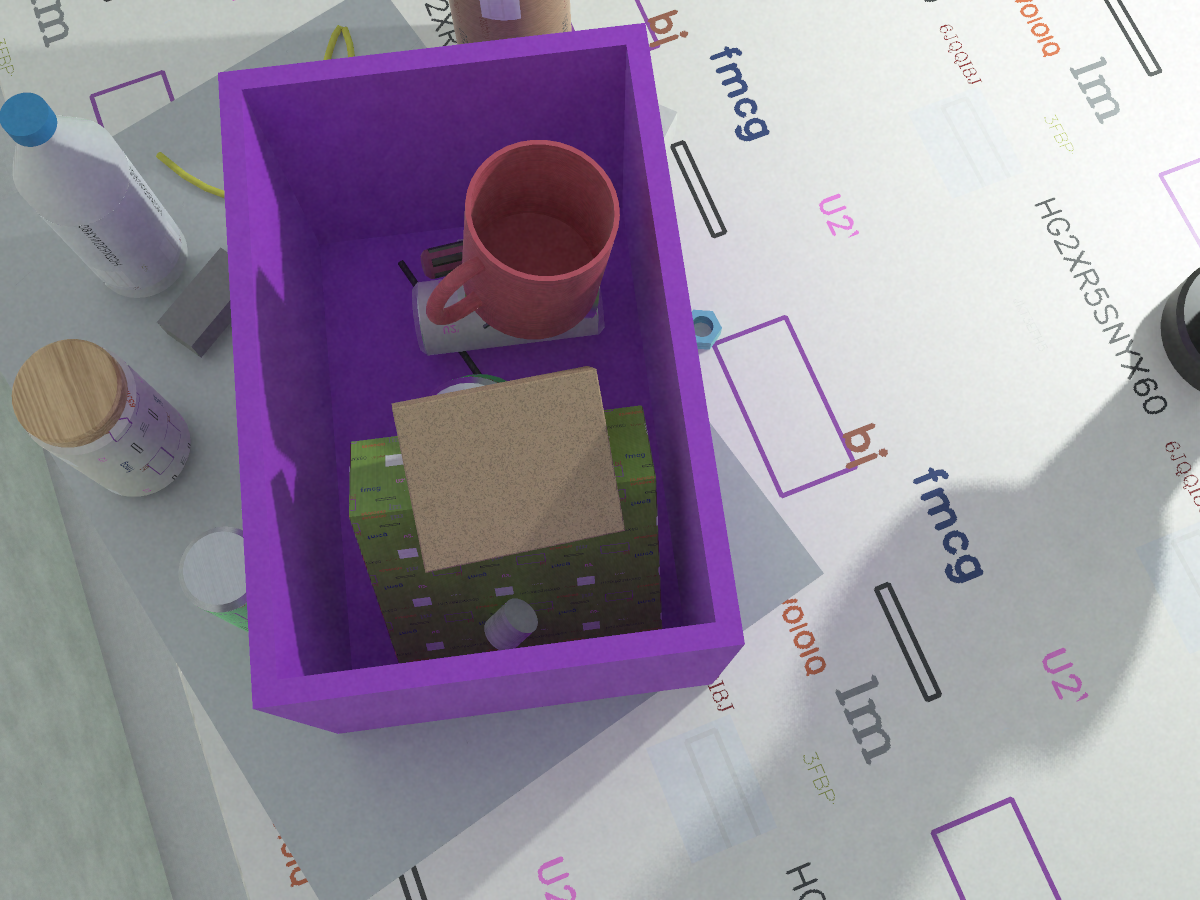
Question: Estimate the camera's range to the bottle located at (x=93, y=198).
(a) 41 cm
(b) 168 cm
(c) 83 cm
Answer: (c) 83 cm

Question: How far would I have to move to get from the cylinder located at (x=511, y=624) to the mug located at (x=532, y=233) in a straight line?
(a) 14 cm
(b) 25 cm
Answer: (b) 25 cm

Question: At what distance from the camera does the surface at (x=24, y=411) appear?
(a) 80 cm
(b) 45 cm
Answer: (a) 80 cm

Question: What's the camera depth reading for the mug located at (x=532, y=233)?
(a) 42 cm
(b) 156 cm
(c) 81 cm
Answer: (c) 81 cm

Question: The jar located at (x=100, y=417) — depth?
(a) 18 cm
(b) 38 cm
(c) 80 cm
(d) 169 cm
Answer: (c) 80 cm

